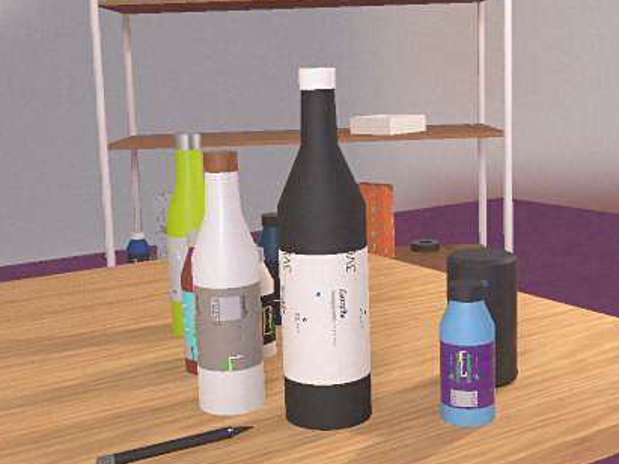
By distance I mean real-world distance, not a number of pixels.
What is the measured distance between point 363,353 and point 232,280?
0.423 feet

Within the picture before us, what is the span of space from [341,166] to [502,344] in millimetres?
238

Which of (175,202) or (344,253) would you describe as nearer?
(344,253)

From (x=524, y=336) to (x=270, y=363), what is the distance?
285 mm

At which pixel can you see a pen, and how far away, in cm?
(169, 446), 74.6 cm

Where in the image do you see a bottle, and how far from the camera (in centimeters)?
(467, 357), 77.0 centimeters

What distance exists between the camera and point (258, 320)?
83.1cm

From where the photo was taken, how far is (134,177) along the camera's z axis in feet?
7.35

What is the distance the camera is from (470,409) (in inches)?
30.60

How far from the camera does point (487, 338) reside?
2.530ft

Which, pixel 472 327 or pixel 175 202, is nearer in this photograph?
pixel 472 327

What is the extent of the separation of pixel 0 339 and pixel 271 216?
34.7 cm

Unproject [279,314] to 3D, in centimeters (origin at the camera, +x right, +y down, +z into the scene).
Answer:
(-3.6, 9.8, 110.6)

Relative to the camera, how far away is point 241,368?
822mm

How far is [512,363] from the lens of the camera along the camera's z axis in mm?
870

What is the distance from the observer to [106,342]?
106.3 centimetres

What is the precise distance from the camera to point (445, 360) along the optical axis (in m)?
0.78

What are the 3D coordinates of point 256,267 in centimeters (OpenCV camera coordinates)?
(-4.7, 3.1, 82.5)
